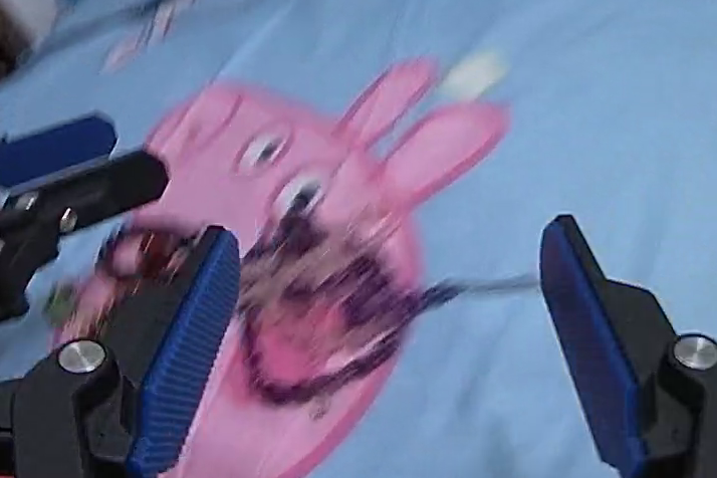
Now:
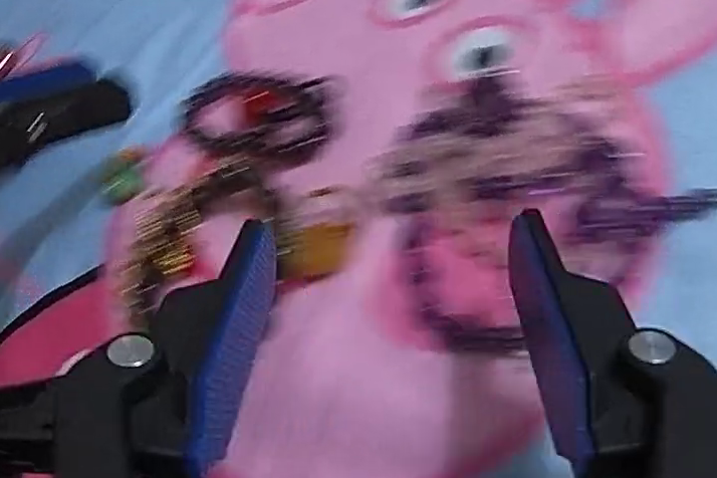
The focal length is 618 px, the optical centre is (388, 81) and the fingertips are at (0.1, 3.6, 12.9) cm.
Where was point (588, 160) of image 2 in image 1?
[365, 266]
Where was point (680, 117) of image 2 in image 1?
[432, 228]
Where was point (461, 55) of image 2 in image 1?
[289, 195]
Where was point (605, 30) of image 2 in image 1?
[389, 165]
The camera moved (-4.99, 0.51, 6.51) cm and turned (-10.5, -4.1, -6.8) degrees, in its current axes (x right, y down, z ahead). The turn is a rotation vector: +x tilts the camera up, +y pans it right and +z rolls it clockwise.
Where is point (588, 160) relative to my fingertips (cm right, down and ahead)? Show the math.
Match in image 1: (365, 266)
Lens distortion: small
Without the rotation = (365, 266) rotated by (10.5, 4.1, 6.8) degrees = (395, 147)
Disparity in x = 395 - 588 = -193 px
Pixels from centre = 395 - 388 = 7 px
Depth = (focal length · move right - pixels from centre · move ahead) / disparity = (618 · (-4.99) - 7 · 6.51) / (-193) = (-3083.82 - 45.57) / (-193) = -3129.39 / (-193) = 16.2 cm
Right of the camera ≈ 5.5 cm
Down from the camera ≈ 2.1 cm
Offset = (right, down, depth) - fingertips = (5.5, 2.1, 16.2) - (0.1, 3.6, 12.9) = (5.4, -1.5, 3.3) cm
Between the fingers? no
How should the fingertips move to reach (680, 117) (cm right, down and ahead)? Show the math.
Match in image 1: (432, 228)
Lens distortion: too large to triangulate
Depth by eye ≈ 15.0 cm
Right of the camera ≈ 7.7 cm
Down from the camera ≈ 1.0 cm
Offset = (right, down, depth) - fingertips = (7.7, 1.0, 15.0) - (0.1, 3.6, 12.9) = (7.6, -2.6, 2.1) cm
Between the fingers? no
